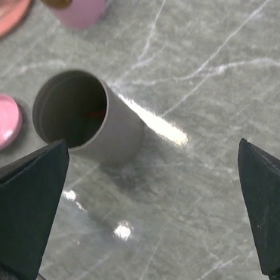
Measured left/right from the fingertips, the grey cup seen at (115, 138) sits 5.7 centimetres left.
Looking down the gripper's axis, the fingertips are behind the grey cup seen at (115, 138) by 14.0 centimetres.
